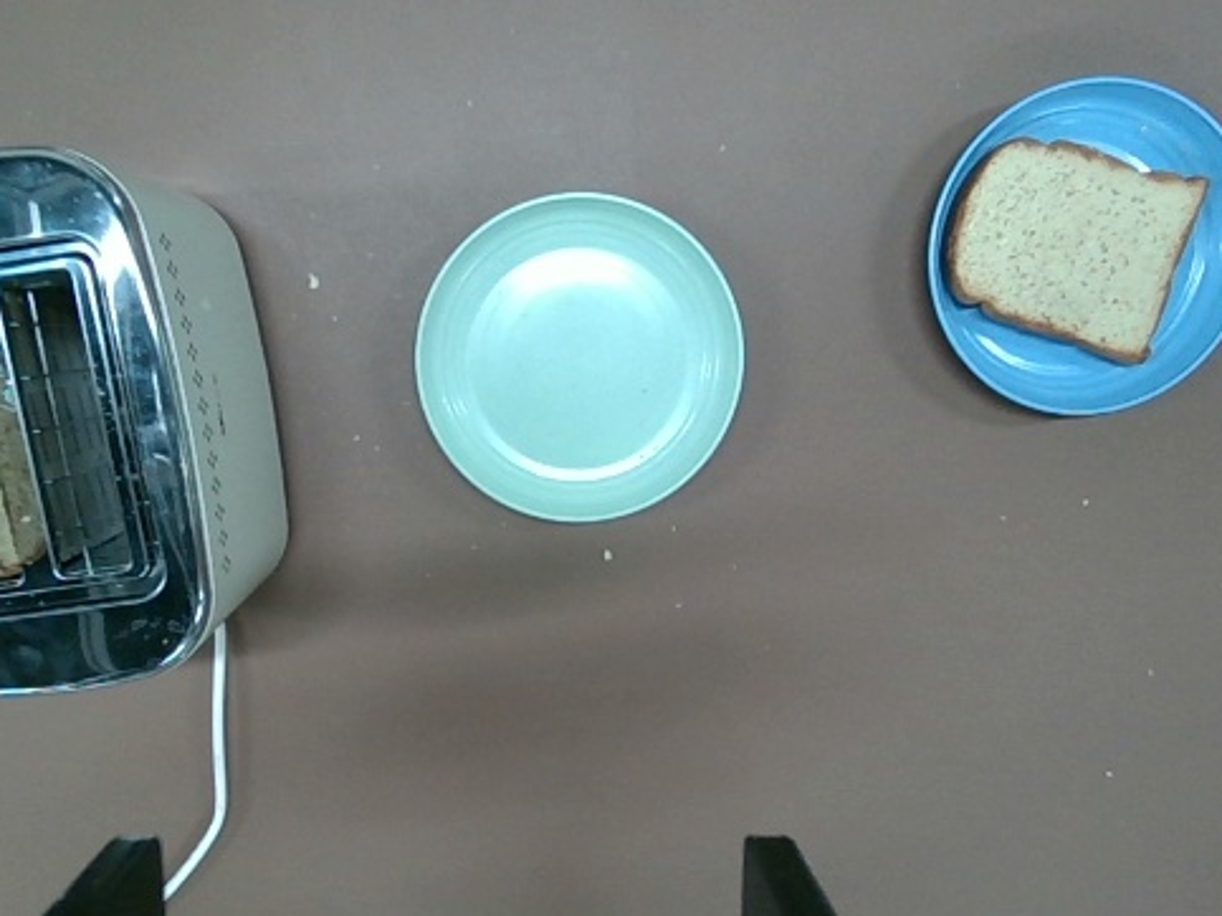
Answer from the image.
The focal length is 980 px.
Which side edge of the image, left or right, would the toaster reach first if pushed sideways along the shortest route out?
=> left
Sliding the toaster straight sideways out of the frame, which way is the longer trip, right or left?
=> right
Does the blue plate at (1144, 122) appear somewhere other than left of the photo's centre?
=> yes
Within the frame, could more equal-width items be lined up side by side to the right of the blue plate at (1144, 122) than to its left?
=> no
